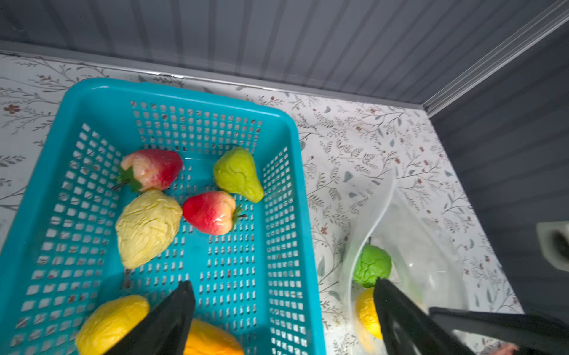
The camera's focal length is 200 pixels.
- How far from the camera would you say the teal basket located at (x=289, y=129) is in inches? Return JSON.
- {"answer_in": 11.5}
- How far from the camera would you say the pale wrinkled fruit located at (x=147, y=227) is in inches? Return JSON.
- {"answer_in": 8.8}
- I need to line up with the pale wrinkled fruit located at (x=147, y=227). How far sideways in inches? Return JSON. Use signs: + is right.
- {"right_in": -6.0}
- quick check: the teal basket located at (x=289, y=129) left or right of the tool tip
Return JSON.
- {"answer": "right"}
